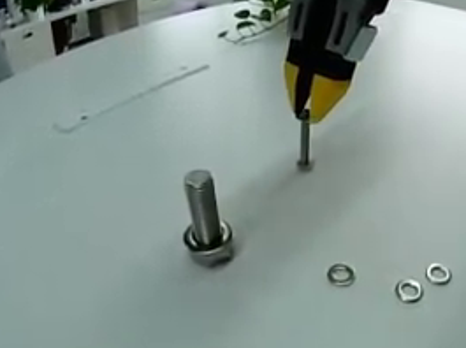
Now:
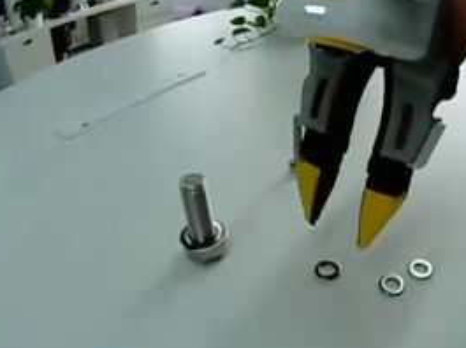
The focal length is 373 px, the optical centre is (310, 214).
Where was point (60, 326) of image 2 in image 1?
[56, 330]
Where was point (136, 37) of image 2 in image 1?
[137, 30]
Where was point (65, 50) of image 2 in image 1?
[66, 43]
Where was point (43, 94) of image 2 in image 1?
[42, 86]
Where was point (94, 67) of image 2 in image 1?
[94, 60]
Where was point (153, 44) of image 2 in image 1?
[155, 37]
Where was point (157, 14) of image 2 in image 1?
[158, 9]
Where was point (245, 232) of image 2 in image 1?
[253, 232]
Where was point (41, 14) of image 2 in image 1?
[42, 7]
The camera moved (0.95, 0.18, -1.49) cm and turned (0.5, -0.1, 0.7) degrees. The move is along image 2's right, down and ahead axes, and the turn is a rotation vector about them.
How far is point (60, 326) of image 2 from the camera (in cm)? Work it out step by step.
Match in image 1: (56, 330)
Lens distortion: too large to triangulate
Depth ≈ 21.5 cm
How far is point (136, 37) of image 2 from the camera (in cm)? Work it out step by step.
Match in image 1: (137, 30)
Lens distortion: too large to triangulate
Depth ≈ 98.0 cm
